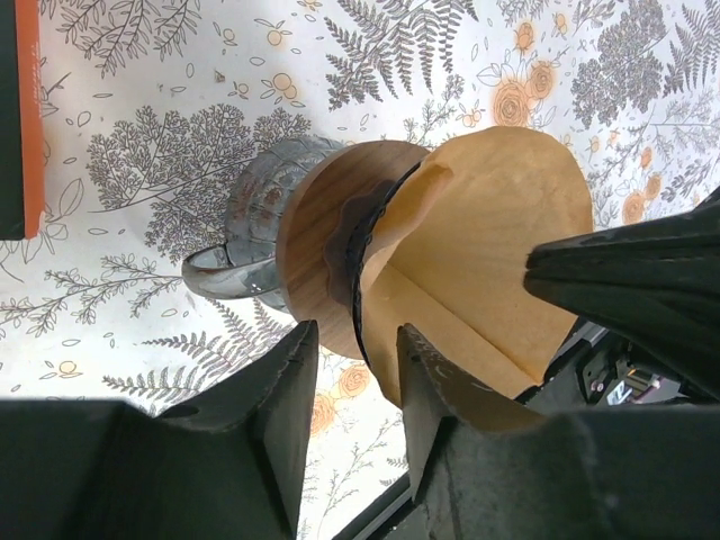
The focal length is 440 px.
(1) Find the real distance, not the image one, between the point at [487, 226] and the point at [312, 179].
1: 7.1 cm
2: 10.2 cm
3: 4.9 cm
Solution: 1
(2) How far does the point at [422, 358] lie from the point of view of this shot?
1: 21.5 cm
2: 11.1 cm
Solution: 2
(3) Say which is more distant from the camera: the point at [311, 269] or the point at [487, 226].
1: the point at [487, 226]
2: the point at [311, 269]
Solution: 2
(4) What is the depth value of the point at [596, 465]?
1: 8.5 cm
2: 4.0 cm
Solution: 2
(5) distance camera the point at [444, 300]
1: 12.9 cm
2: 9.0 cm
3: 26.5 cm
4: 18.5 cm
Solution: 4
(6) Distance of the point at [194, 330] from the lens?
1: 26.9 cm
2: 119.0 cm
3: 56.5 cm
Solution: 1
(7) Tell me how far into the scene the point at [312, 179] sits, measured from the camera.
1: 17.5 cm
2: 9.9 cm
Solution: 1
